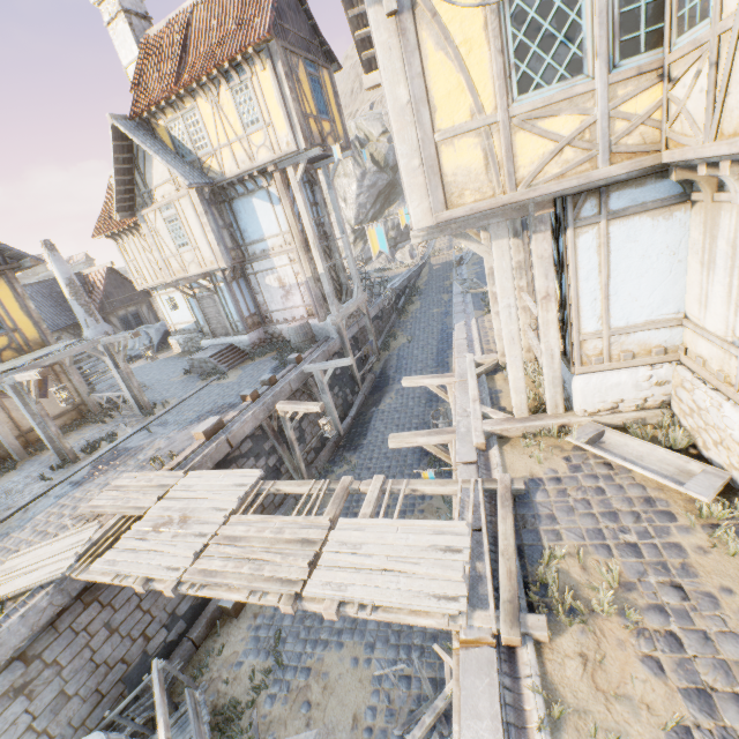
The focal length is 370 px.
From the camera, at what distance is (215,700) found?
7203 millimetres

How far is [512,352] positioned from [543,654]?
4219mm

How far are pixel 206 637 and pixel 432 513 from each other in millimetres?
6082

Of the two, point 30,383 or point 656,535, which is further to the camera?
point 30,383

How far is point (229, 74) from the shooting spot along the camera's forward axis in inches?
483

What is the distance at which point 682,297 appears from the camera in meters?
5.57

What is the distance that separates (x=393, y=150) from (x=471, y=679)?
165 feet

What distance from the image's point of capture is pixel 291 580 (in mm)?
4941

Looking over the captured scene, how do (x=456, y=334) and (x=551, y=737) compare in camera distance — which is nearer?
(x=551, y=737)

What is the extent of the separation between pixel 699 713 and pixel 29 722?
915 centimetres

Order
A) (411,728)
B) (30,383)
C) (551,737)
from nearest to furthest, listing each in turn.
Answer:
(551,737) → (411,728) → (30,383)

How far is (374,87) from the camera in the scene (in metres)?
8.41

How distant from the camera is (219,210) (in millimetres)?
14945

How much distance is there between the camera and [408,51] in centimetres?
447

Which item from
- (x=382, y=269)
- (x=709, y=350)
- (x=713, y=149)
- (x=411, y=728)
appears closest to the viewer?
(x=713, y=149)

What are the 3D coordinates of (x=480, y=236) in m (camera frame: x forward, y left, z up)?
(8.20, -2.47, 2.96)

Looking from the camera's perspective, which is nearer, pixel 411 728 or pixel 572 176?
pixel 572 176

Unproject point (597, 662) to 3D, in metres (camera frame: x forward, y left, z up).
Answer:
(3.53, -2.18, -2.79)

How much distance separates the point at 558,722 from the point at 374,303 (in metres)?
18.2

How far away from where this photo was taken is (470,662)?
3678 millimetres

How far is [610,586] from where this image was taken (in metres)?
4.08

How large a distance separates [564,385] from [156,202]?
16.8 metres

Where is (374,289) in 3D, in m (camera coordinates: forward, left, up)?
(20.69, -0.29, 4.49)
